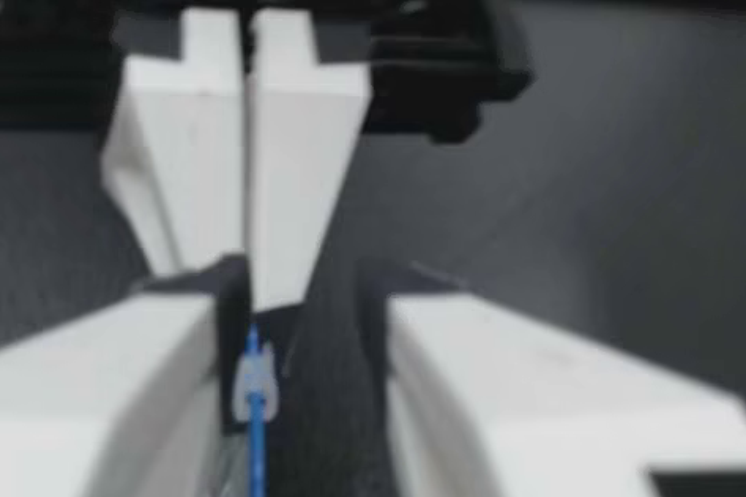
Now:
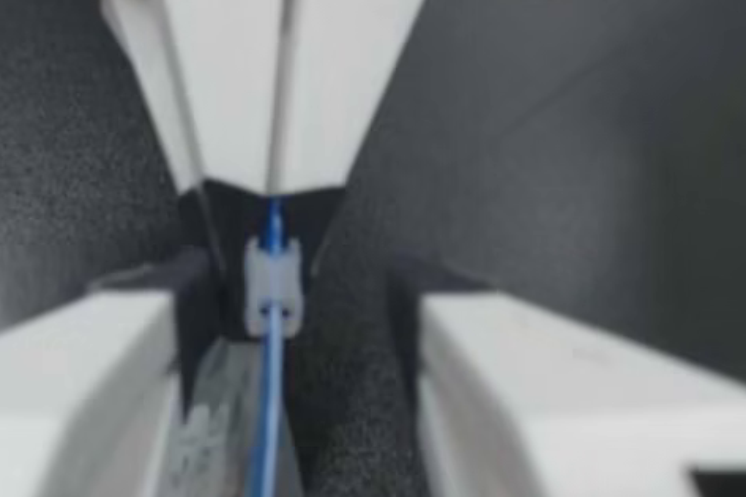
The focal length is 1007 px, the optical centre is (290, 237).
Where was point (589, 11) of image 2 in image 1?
[532, 148]
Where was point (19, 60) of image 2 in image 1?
[35, 226]
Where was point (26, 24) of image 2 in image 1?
[39, 195]
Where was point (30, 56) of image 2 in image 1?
[44, 221]
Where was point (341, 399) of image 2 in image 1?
out of view
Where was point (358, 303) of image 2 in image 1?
[343, 414]
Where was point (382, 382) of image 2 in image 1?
[369, 483]
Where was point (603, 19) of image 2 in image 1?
[545, 154]
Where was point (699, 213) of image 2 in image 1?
[646, 315]
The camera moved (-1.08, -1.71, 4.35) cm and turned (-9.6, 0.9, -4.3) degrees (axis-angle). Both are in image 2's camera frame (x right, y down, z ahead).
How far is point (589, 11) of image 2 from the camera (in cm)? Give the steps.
Same point in image 1: (532, 148)
Lens distortion: small
Corrected for the turn = (532, 148) rotated by (9.6, -0.9, 4.3) degrees = (534, -7)
Disparity in x = 534 − 589 = -55 px
Pixels from centre = 534 − 290 = 244 px
Depth = (focal length × move right − pixels from centre × move ahead) / disparity = (1007 × (-1.08) − 244 × 4.35) / (-55) = (-1087.56 − 1061.4) / (-55) = -2148.96 / (-55) = 39.1 cm
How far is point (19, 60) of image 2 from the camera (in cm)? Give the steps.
Same point in image 1: (35, 226)
Lens distortion: small
Corrected for the turn = (35, 226) rotated by (9.6, -0.9, 4.3) degrees = (21, 35)
Disparity in y = 35 − 60 = -25 px
Pixels from centre = 35 − 237 = -202 px
Depth = (focal length × move down − pixels from centre × move ahead) / disparity = (1007 × (-1.71) − (-202) × 4.35) / (-25) = (-1721.97 − (-878.7)) / (-25) = -843.27 / (-25) = 33.7 cm
